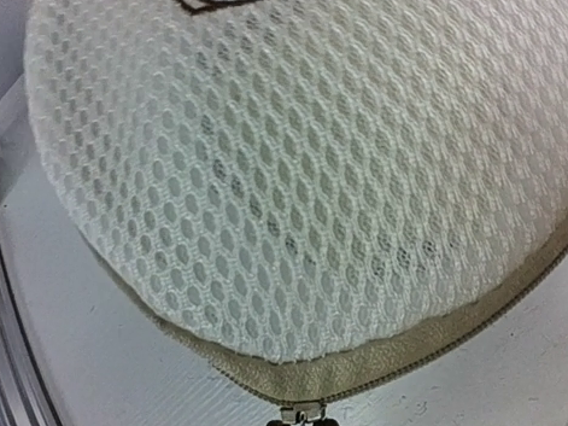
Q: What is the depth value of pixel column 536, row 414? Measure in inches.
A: 6.4 inches
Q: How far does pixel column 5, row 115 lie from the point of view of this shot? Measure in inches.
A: 17.3 inches
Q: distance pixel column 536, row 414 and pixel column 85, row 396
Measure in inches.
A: 11.4 inches
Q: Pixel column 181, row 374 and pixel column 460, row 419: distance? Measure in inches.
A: 6.4 inches
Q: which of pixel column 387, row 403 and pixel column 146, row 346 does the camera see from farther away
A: pixel column 146, row 346
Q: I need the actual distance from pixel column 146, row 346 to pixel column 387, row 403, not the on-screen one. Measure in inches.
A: 6.2 inches
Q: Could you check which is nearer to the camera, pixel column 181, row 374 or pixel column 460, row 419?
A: pixel column 460, row 419
